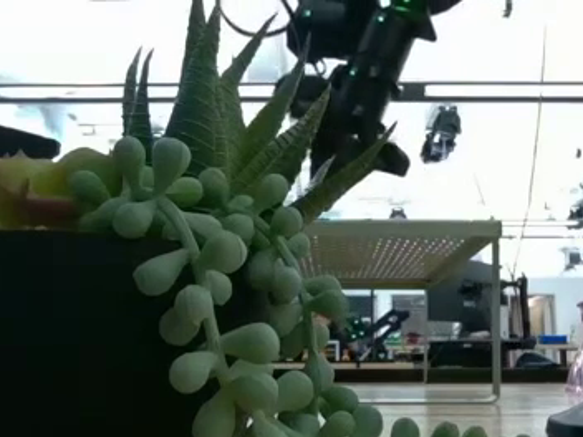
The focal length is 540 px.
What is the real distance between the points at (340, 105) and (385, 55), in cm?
8.5
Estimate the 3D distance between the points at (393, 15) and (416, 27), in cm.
2.7
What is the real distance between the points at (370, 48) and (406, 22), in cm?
4.5
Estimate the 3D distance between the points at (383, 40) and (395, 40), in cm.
1.2
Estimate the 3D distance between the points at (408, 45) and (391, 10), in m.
0.037
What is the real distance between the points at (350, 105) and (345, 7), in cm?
11.0
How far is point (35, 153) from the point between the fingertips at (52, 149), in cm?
1.3
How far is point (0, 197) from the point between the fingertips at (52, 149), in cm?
11.9
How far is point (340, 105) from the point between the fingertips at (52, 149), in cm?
25.2
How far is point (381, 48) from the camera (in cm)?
54.0
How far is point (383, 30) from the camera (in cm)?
53.9
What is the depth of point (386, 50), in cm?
54.1
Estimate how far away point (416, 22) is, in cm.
53.8
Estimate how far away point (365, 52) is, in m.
0.543
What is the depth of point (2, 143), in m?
0.389
